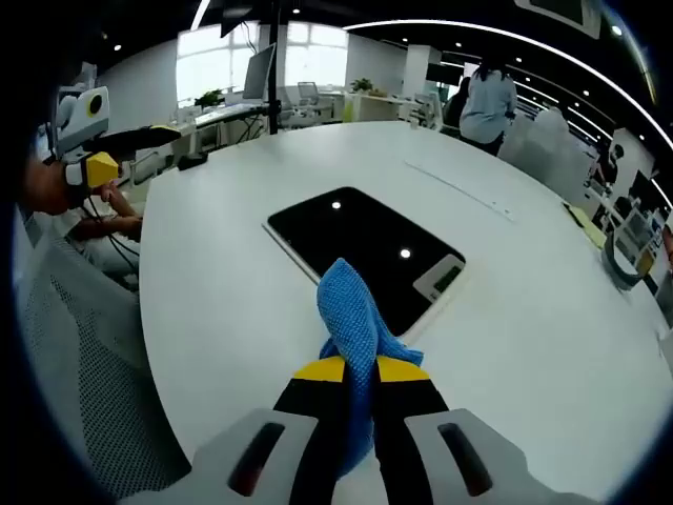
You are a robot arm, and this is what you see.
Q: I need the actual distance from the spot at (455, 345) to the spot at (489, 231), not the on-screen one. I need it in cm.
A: Approx. 22.9 centimeters.
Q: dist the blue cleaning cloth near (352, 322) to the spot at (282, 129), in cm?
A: Approx. 321.1 centimeters.
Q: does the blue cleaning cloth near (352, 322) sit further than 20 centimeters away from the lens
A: Nope.
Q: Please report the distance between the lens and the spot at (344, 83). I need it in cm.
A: Approx. 412.4 centimeters.
